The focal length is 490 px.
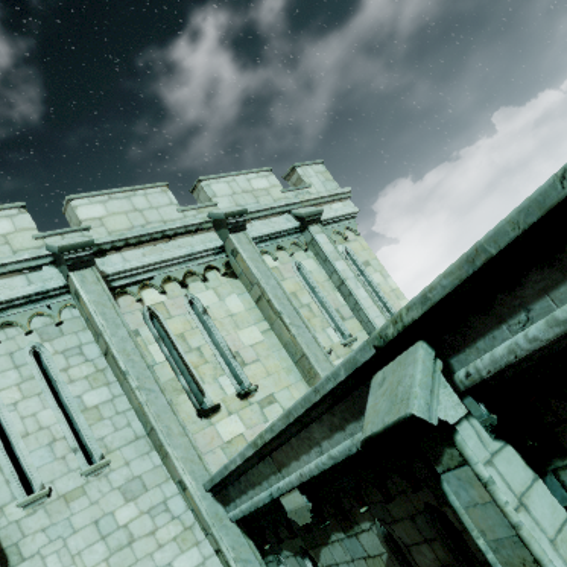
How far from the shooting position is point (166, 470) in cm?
849

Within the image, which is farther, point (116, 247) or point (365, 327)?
point (365, 327)

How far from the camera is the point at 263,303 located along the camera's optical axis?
11.3 m

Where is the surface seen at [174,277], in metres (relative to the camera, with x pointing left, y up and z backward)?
(2.37, 0.08, -10.89)

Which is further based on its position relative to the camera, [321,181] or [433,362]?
[321,181]

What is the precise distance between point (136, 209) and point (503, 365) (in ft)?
31.4

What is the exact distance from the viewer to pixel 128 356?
889 cm

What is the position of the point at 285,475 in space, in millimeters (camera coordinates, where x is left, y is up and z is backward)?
(-29, -2549, -6225)

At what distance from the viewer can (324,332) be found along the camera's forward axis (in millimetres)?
11888

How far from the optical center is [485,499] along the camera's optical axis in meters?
3.57

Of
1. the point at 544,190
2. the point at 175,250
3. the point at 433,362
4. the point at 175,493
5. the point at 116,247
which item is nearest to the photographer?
the point at 544,190

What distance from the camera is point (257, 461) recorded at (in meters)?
6.48

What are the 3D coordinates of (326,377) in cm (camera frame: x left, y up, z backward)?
(-44, -97, -482)

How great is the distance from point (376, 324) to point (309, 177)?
508 centimetres

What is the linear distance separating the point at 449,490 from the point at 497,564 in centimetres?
67

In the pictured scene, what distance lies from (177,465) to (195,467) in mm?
318

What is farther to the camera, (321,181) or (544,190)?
(321,181)

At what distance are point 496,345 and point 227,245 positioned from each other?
8.87 meters

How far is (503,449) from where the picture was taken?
12.1ft

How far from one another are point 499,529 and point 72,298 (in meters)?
8.55

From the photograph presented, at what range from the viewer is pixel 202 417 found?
929 cm

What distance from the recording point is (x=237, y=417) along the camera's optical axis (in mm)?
9672

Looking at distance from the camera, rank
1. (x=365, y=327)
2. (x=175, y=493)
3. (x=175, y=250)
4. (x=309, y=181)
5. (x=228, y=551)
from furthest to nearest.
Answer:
1. (x=309, y=181)
2. (x=365, y=327)
3. (x=175, y=250)
4. (x=175, y=493)
5. (x=228, y=551)
